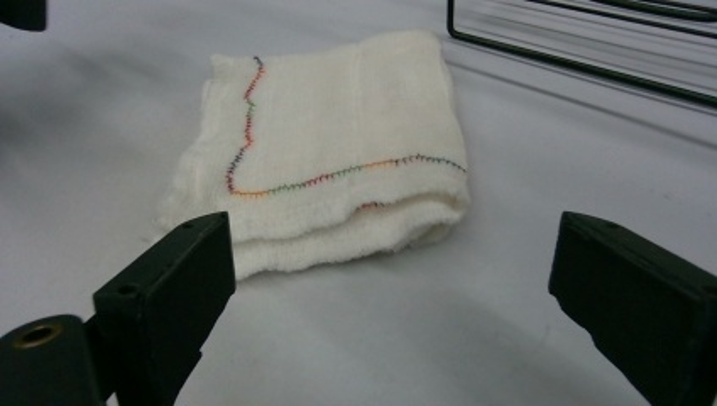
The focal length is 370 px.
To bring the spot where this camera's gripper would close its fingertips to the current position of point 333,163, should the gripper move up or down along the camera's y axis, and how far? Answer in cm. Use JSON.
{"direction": "up", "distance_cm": 2.5}

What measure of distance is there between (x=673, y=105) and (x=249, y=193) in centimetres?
20.9

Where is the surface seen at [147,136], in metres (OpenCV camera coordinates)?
(-0.130, -0.041, 0.227)

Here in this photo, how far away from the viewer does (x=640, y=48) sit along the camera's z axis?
205 mm

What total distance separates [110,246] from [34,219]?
6.0 centimetres

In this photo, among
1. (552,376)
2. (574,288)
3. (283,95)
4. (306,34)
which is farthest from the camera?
(306,34)

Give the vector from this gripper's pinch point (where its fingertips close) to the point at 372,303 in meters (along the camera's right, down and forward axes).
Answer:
(-0.003, 0.033, 0.033)

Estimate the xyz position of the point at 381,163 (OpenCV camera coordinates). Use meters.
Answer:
(0.011, -0.018, 0.164)

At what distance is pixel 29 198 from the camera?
21.1 cm

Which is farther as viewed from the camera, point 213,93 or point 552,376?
point 213,93

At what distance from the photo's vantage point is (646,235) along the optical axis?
0.14 metres

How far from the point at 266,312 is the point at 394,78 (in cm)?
13.3

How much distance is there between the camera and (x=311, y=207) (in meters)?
0.16

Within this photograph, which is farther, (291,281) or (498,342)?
(291,281)

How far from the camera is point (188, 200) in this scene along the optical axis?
17.8 centimetres

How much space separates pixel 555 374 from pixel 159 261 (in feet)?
0.41

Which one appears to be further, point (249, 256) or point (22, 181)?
point (22, 181)

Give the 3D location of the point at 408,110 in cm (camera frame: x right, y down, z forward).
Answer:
(2.5, -4.5, 18.1)

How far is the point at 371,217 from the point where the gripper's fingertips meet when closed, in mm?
46

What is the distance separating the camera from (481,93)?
204 millimetres

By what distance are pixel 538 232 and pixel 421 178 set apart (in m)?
0.05

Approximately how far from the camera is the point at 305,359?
137 mm

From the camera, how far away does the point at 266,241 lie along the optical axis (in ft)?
0.54

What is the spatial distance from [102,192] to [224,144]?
80 millimetres

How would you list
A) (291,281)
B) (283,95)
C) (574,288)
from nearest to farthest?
(574,288) → (291,281) → (283,95)

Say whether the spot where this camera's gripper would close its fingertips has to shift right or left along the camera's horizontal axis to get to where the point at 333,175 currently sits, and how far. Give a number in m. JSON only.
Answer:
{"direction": "left", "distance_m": 0.020}

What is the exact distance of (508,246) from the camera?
0.494 feet
